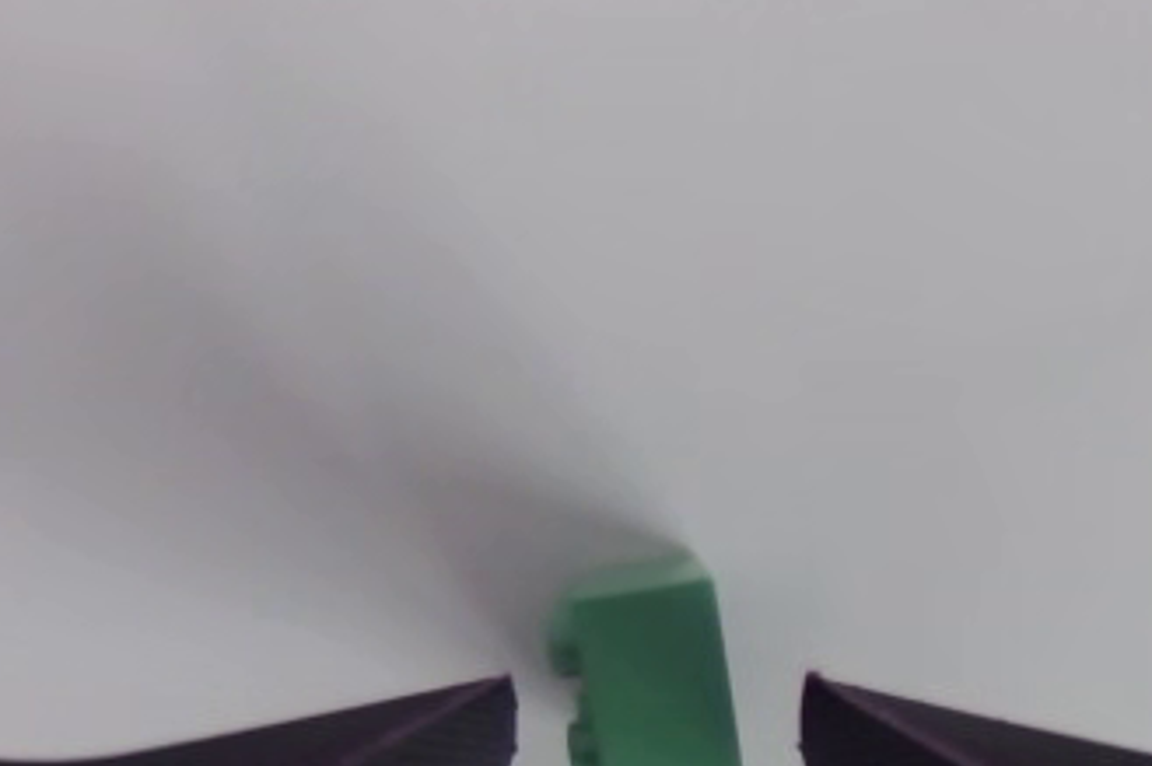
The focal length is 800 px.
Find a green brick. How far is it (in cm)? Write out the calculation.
Position in the image: (649, 701)
Opposite edges: (575, 697), (727, 673)
Span in the image = sqrt((727 - 575)^2 + (697 - 673)^2) = 154 px
True span ≈ 2.1 cm
Distance from the camera = focal length * true span / span in the image = 800 * 2.1 / 154 = 10.9 cm
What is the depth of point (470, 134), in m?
0.132
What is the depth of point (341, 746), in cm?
6.6
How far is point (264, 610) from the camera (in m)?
0.133
